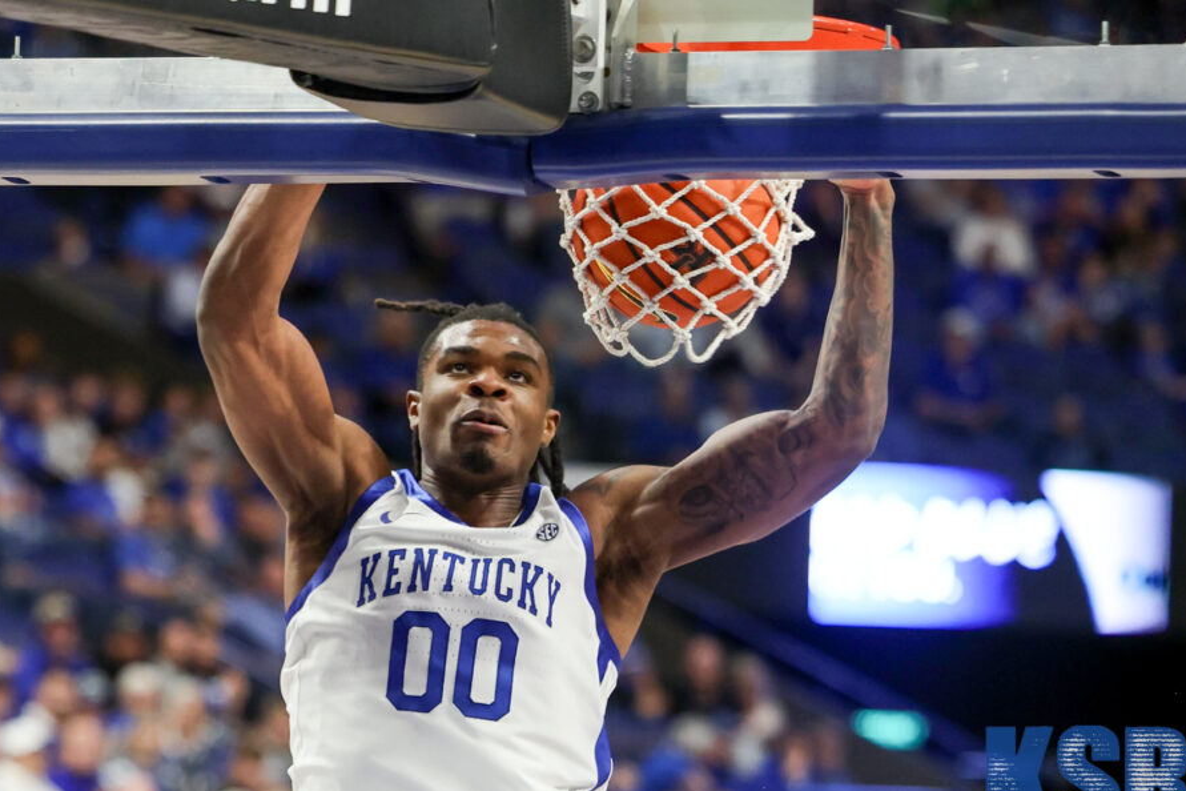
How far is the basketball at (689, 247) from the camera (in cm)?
502.3
